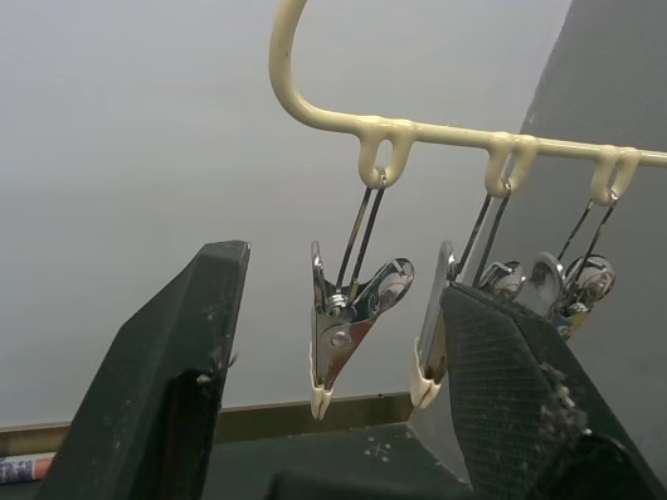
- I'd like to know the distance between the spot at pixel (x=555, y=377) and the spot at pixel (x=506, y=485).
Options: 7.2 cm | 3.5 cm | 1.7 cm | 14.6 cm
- 1.7 cm
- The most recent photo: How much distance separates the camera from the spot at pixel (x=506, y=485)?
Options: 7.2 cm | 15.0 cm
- 7.2 cm
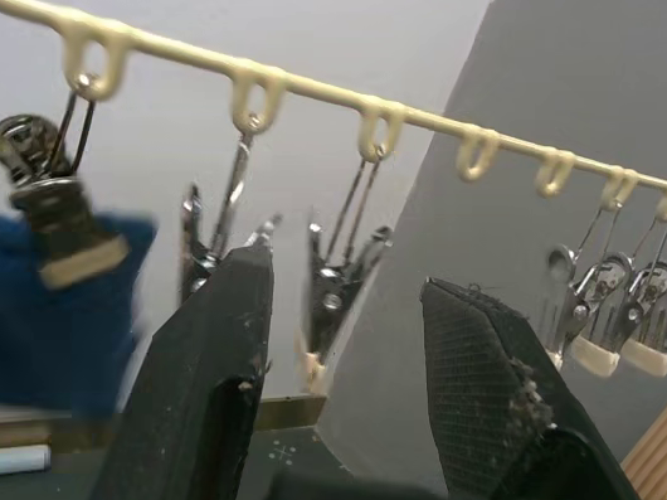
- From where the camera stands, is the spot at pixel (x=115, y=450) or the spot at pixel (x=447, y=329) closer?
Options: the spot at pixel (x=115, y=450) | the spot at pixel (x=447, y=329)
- the spot at pixel (x=115, y=450)
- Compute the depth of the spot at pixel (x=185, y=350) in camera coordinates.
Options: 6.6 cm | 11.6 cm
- 6.6 cm
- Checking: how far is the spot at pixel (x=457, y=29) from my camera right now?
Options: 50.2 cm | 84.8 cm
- 84.8 cm
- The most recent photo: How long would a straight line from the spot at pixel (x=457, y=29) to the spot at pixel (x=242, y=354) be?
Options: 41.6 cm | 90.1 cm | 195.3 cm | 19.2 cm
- 90.1 cm
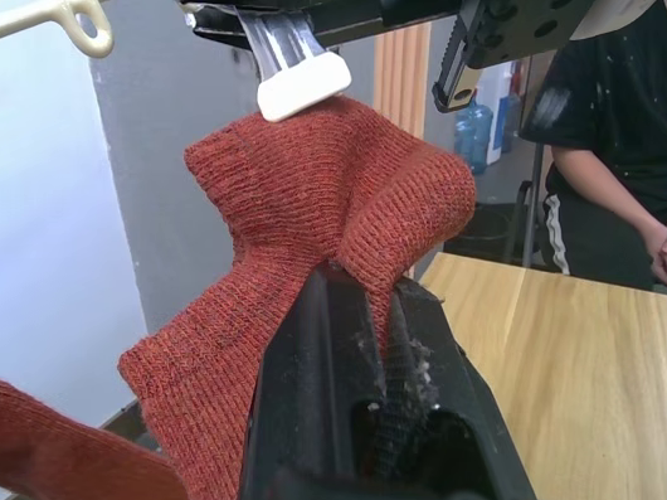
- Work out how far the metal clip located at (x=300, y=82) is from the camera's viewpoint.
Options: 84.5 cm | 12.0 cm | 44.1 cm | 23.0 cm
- 12.0 cm
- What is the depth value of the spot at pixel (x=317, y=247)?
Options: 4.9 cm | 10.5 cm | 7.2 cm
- 10.5 cm
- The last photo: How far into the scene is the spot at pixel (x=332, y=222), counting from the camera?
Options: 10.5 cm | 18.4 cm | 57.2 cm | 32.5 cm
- 10.5 cm
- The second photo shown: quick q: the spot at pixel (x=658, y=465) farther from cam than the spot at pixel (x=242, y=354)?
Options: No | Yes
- Yes
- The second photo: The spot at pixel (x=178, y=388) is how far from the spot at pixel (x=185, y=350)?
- 0.6 cm
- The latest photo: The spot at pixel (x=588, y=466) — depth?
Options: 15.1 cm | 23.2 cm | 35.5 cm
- 35.5 cm
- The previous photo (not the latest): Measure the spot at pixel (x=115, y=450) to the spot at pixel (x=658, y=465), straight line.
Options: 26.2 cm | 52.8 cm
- 52.8 cm
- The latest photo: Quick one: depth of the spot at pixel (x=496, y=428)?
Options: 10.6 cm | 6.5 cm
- 6.5 cm
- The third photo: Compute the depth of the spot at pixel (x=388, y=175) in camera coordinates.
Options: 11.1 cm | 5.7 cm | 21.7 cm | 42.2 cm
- 11.1 cm
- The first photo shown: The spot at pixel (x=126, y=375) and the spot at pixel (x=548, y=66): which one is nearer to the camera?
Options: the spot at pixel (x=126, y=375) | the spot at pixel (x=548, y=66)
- the spot at pixel (x=126, y=375)
